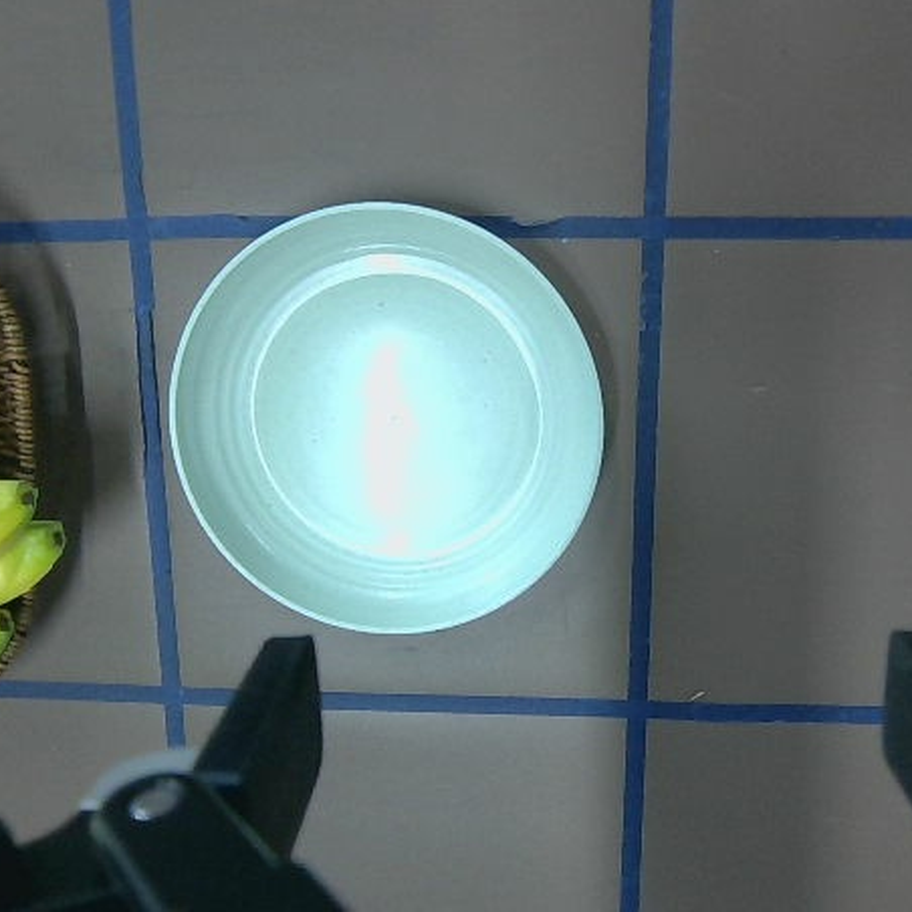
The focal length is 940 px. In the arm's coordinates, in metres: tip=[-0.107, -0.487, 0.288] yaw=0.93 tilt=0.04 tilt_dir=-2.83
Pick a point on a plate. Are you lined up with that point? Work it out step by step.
Plate: pixel (384, 398)
Where the gripper would land: (593, 403)
Error right in the picture ≈ -0.097 m
Error up in the picture ≈ 0.001 m
Picture right, in the arm's axes = (cos(yaw), sin(yaw)) = (cos(0.93), sin(0.93)) = (0.598, 0.802)
Picture up, in the arm's axes = (-sin(yaw), cos(yaw)) = (-0.802, 0.598)
Move = error right × picture right + error up × picture up = -0.097 × (0.598, 0.802) + 0.001 × (-0.802, 0.598) = (-0.059, -0.077) m
New position = tip + move = (-0.107, -0.487) + (-0.059, -0.077) = (-0.166, -0.564) m
Distance to move = √((-0.059)² + (-0.077)²) = 0.097 m
Lined up (within 0.02 m)? 0.097 ≥ 0.02, so no
